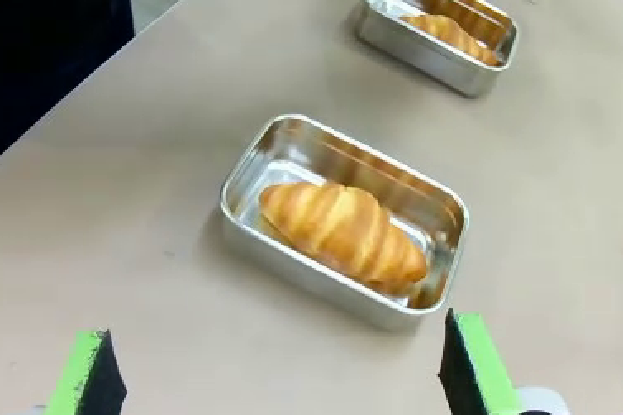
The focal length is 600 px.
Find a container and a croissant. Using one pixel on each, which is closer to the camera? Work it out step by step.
Container: pixel (294, 151), depth ~ 50.8 cm
Croissant: pixel (331, 222), depth ~ 45.7 cm
Depths: 45.7 < 50.8
Closer to the camera: croissant
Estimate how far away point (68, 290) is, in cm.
42.1
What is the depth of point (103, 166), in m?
0.49
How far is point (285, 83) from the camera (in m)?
0.60
